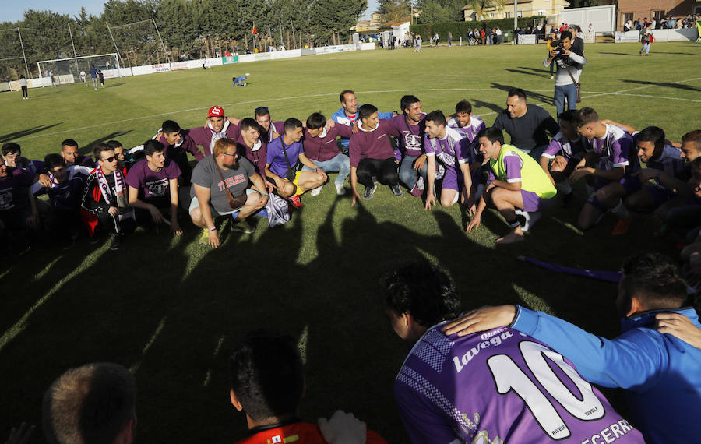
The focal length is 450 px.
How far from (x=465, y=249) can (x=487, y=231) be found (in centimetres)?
73

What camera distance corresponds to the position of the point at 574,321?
466cm

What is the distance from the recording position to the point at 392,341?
15.0 feet

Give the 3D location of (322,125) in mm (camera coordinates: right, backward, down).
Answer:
(-543, -8914, -1904)

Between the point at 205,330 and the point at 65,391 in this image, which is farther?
the point at 205,330

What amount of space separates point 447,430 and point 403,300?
2.46 ft

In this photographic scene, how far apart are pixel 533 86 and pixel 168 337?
1881 cm

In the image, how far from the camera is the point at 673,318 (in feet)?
8.92

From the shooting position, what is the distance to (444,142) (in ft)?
26.3

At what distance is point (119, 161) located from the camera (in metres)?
7.92

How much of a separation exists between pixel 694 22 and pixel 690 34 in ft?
17.1

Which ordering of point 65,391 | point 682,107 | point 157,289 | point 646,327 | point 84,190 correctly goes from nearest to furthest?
point 65,391, point 646,327, point 157,289, point 84,190, point 682,107

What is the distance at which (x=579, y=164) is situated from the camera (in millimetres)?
7078

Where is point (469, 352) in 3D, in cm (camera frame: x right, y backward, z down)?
(61, -233, 67)

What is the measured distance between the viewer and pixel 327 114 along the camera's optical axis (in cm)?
1658

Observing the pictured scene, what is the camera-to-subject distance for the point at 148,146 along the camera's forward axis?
7.18m

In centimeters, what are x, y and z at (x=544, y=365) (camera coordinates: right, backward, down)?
(96, -226, 72)

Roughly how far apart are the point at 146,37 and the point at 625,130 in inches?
3509

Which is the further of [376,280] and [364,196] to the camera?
[364,196]

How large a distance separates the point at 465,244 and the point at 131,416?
5.19 m

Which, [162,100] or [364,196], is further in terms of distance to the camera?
[162,100]

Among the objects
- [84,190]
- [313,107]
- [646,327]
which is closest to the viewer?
[646,327]

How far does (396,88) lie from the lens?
21.8 metres
